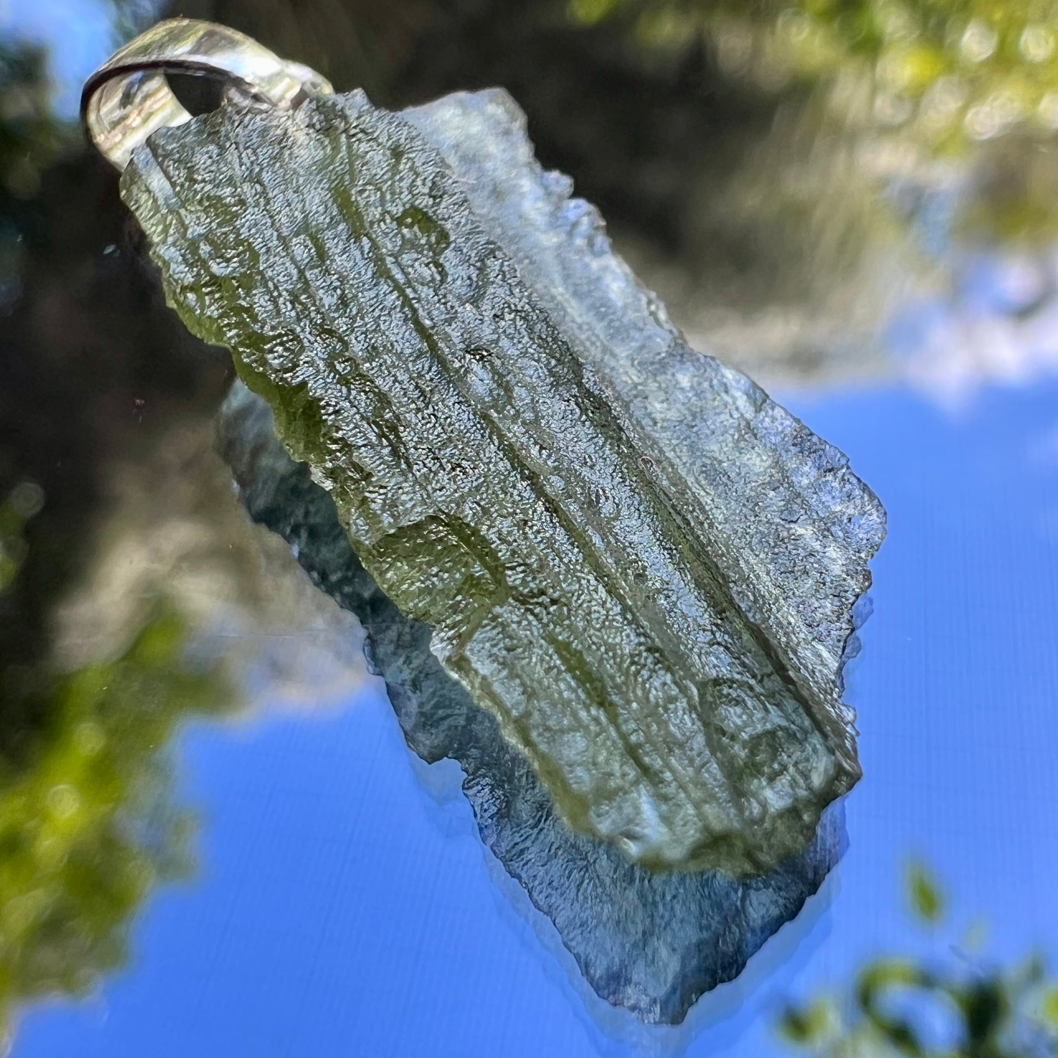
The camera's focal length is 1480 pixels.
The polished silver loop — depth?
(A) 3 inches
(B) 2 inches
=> (B)
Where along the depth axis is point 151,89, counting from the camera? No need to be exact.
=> 2 inches.
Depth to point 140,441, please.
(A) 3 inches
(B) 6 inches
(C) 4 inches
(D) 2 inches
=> (D)
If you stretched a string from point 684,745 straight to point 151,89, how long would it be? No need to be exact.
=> 1 inch.
